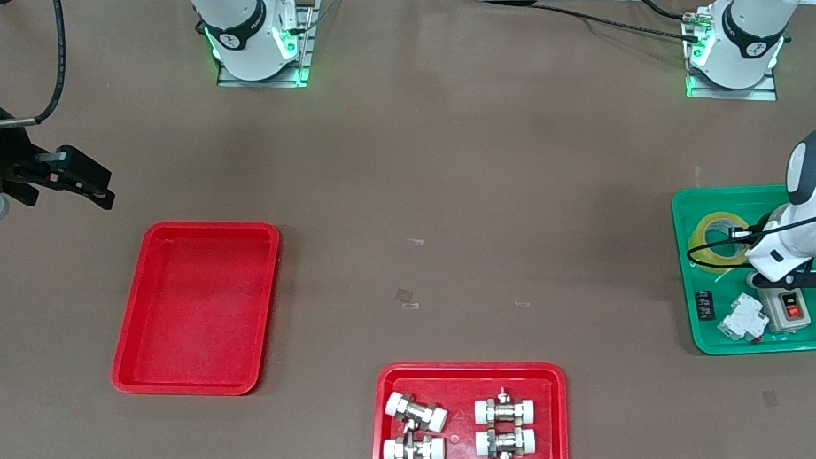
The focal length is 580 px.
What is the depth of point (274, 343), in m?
1.081
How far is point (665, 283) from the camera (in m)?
1.121
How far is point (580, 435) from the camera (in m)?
1.027
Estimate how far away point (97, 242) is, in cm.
115.0
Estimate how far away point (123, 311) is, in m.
1.073
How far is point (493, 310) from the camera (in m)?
1.103
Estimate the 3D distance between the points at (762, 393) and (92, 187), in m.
1.061
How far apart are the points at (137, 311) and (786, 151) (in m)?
1.330
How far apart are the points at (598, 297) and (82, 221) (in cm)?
104.1
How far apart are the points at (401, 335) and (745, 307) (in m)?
0.639
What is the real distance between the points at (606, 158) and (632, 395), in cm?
49.1
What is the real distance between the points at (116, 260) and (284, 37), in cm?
59.0
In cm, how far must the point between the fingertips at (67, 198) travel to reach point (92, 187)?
9.0
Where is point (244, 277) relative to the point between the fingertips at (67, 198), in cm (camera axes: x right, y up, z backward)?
2.5, -9.0, -43.5
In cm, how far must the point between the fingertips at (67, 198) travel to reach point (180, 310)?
45.1
